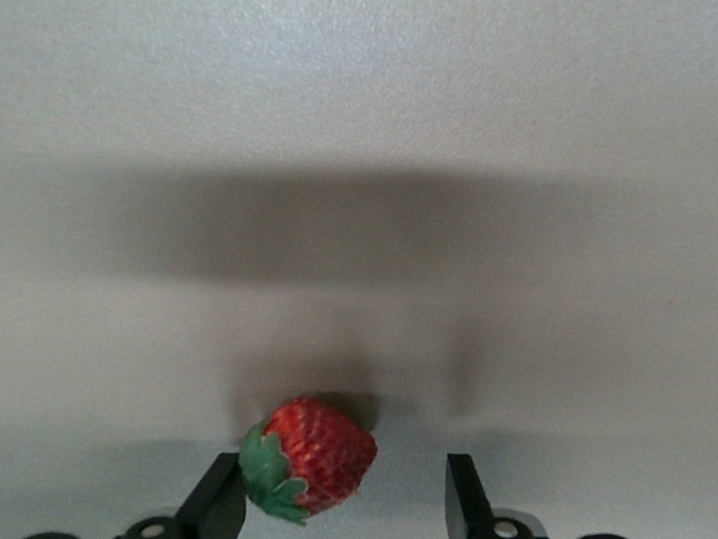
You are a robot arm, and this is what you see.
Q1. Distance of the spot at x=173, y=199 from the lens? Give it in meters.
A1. 0.132 m

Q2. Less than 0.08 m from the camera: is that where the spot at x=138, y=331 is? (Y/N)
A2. N

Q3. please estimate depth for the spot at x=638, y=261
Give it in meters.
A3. 0.144 m

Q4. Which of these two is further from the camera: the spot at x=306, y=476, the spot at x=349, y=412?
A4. the spot at x=349, y=412

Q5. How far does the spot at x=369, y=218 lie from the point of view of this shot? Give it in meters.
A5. 0.136 m

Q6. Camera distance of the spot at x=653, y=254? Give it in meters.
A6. 0.144 m

